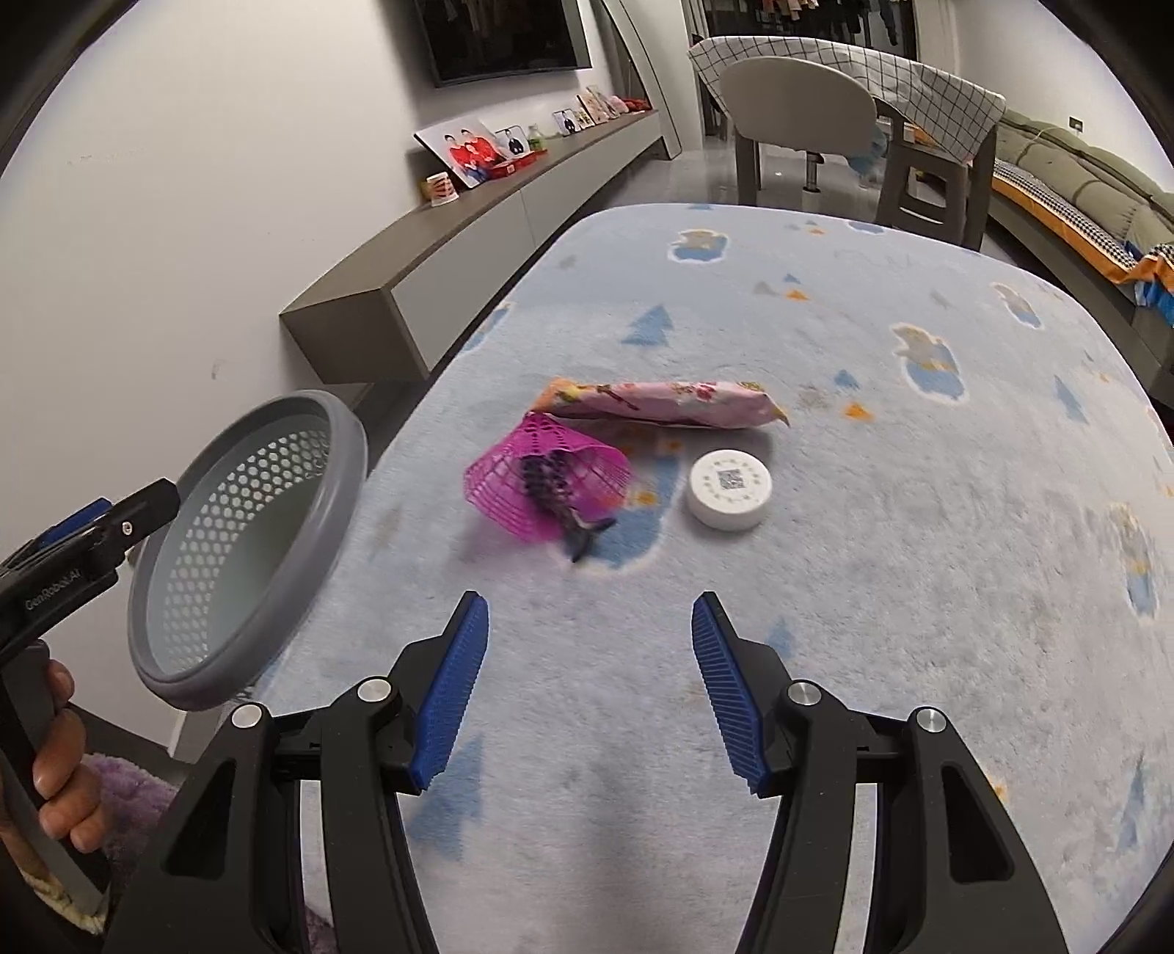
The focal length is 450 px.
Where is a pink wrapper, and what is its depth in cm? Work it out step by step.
Position in the image: (661, 401)
Edges: (533, 402), (778, 406)
Size in the image = sqrt((778 - 533)^2 + (406 - 402)^2) = 245 px
Real size ≈ 12.0 cm
Depth = focal length * real size / size in the image = 450 * 12.0 / 245 = 22.0 cm
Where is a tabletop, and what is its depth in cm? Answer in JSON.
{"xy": [844, 588], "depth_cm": 16.6}
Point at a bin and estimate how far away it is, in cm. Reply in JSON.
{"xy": [221, 646], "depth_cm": 17.3}
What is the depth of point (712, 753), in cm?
14.0
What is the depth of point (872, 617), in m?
0.156
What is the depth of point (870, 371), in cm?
23.8
